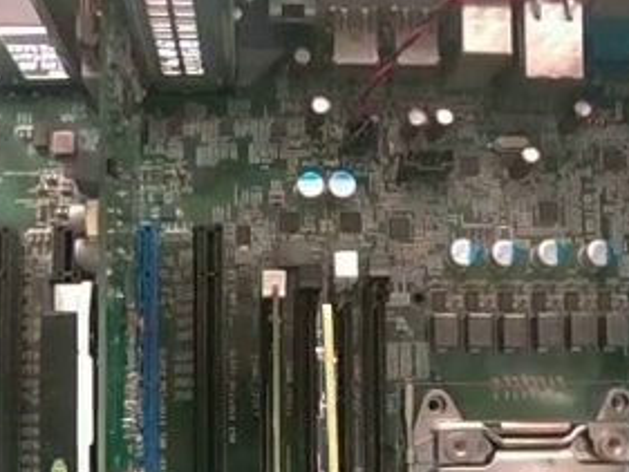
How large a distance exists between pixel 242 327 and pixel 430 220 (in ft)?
0.217

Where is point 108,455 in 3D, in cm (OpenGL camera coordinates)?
(-4.6, -4.9, -19.2)

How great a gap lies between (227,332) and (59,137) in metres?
0.077

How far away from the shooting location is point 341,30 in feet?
0.880

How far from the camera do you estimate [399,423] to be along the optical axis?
0.861 feet

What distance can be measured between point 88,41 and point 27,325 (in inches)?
3.61

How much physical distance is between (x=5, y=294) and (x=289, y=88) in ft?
0.346

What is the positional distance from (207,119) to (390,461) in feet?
0.386

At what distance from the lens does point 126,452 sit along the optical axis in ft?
0.695

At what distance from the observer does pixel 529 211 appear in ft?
0.912

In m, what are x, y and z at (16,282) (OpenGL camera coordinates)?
(-0.087, -0.014, -0.256)

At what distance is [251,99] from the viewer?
27.9 cm

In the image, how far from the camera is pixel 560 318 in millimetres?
267

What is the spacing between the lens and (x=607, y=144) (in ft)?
0.933

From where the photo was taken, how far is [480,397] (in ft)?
0.870

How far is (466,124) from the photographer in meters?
0.282

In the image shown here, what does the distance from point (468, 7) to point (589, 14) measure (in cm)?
3.9

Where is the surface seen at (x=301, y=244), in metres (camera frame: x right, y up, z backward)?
(-0.004, -0.003, -0.268)
